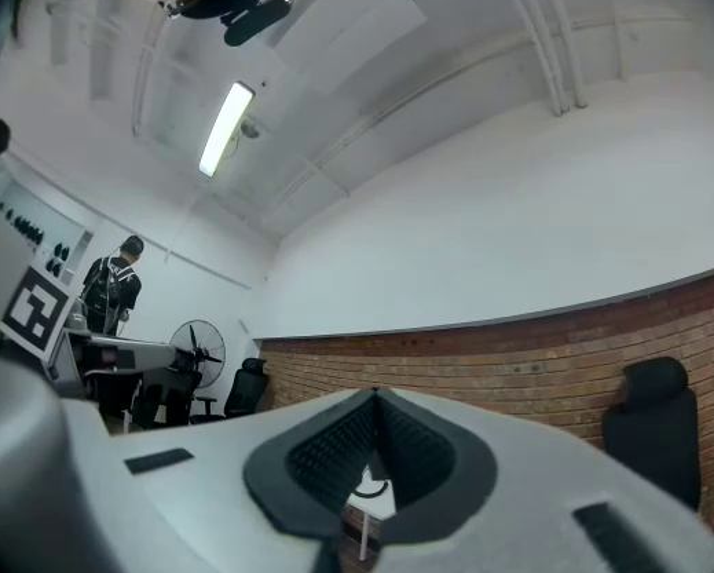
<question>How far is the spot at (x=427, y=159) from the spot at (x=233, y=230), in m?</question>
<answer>2.93 metres</answer>
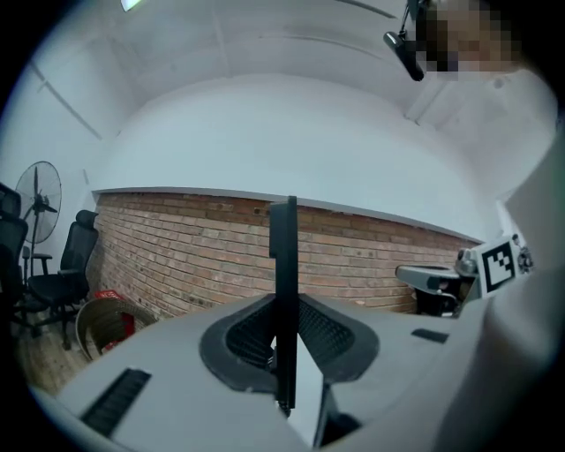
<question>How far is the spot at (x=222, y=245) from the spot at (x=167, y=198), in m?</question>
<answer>0.62 metres</answer>
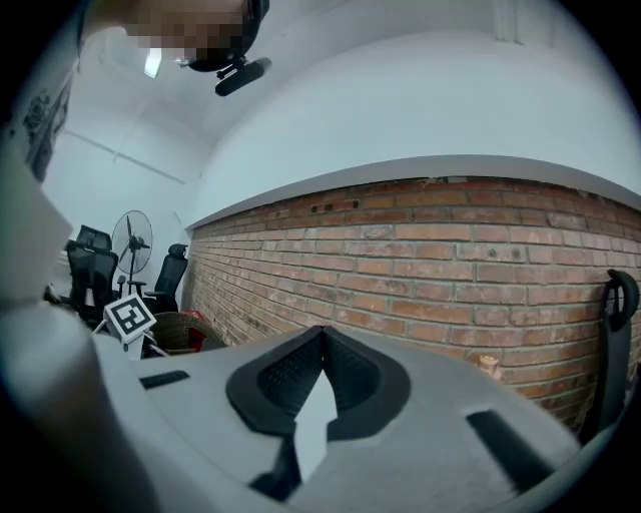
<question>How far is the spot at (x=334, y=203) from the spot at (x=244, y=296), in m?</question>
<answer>0.70 metres</answer>
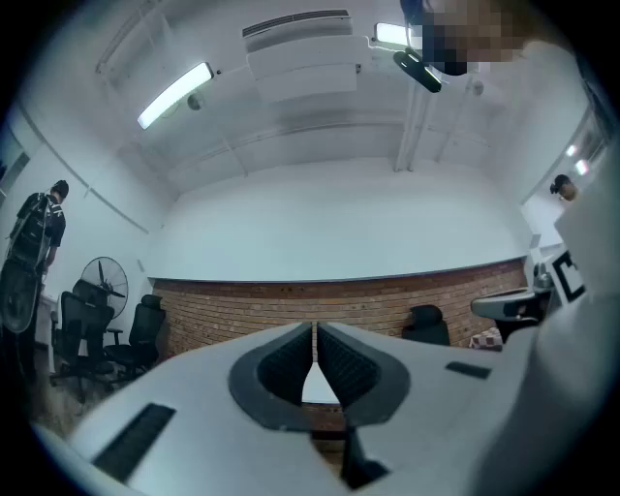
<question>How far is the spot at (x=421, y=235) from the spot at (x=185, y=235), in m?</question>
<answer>2.90 metres</answer>
